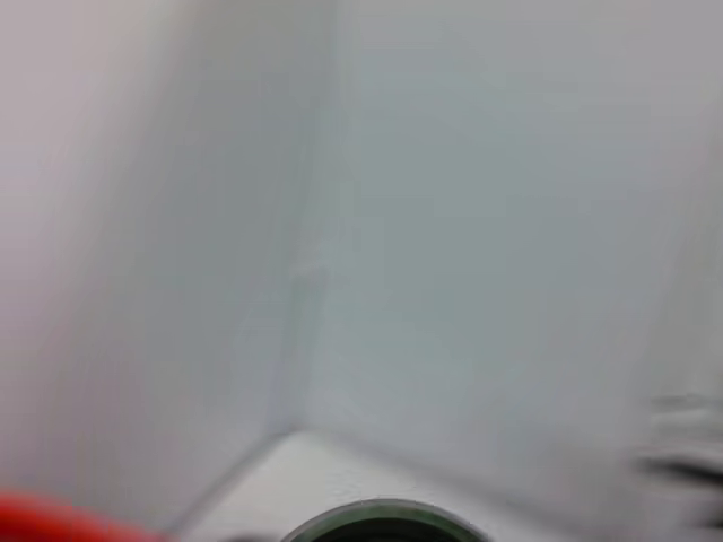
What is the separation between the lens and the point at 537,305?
73.0 cm

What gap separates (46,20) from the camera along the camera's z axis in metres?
0.369

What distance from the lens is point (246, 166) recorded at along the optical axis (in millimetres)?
621

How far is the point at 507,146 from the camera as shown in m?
0.706

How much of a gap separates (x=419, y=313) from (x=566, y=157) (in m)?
0.225

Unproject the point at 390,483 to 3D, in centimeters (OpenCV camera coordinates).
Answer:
(4.2, 24.3, 80.2)

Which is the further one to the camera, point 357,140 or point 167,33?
point 357,140

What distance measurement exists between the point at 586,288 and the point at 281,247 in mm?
328

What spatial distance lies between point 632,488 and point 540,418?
119mm

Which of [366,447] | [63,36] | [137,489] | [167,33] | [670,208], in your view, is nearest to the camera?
[63,36]

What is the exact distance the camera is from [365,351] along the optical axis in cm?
79.3

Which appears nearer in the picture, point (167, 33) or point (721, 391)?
point (167, 33)

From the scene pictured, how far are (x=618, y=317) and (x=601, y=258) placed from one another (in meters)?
0.065

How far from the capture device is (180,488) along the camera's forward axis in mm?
641

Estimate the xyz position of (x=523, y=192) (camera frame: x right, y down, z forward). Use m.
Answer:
(0.175, -0.085, 0.711)

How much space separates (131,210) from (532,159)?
0.408 m

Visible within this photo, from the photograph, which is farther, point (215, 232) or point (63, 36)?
point (215, 232)

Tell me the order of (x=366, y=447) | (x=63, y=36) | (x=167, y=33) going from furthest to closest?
1. (x=366, y=447)
2. (x=167, y=33)
3. (x=63, y=36)

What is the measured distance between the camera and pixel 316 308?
2.616 feet

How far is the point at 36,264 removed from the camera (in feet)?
1.354

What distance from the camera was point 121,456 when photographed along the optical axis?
54.9cm

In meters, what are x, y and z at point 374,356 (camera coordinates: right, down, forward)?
(0.024, 0.094, 0.791)

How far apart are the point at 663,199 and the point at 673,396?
0.668ft
